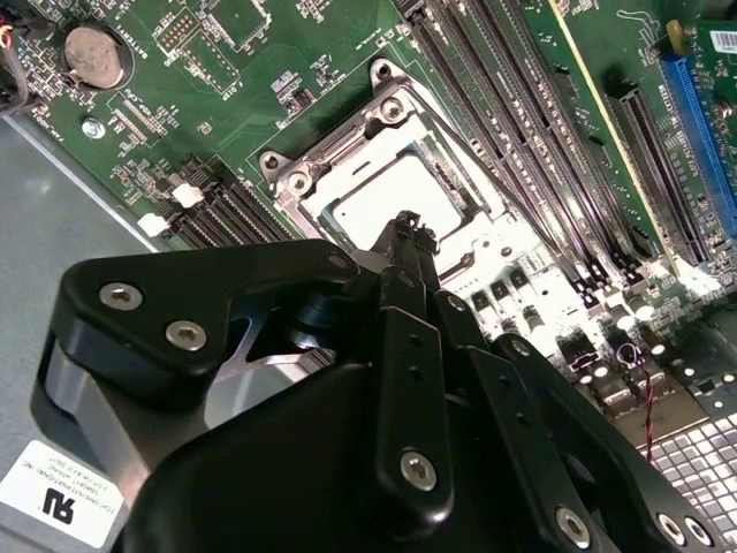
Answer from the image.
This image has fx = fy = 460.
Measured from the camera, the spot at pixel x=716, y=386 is 22 centimeters away.
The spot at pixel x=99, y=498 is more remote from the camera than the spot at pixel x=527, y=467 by 5 centimeters.
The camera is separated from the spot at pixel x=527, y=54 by 16 centimeters.
